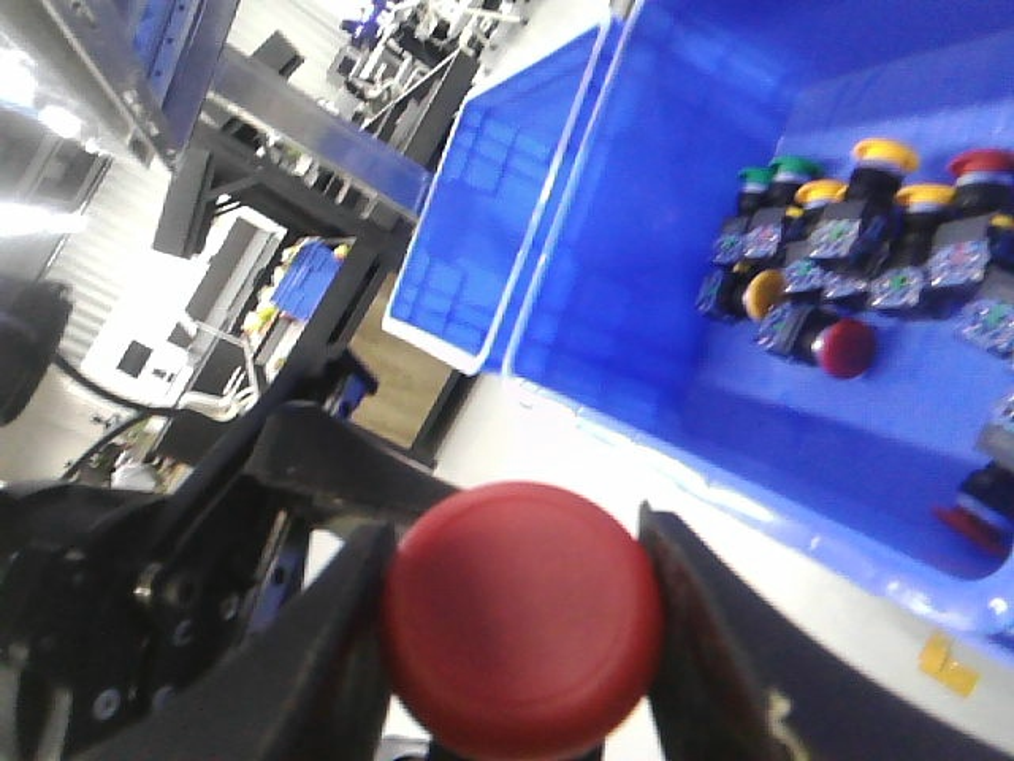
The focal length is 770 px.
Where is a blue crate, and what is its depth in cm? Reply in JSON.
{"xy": [498, 189], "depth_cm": 106.3}
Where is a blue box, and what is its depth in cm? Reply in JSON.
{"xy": [840, 466], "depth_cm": 48.1}
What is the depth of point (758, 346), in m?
0.585
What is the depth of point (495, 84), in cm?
92.3
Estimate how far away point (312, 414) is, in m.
0.198
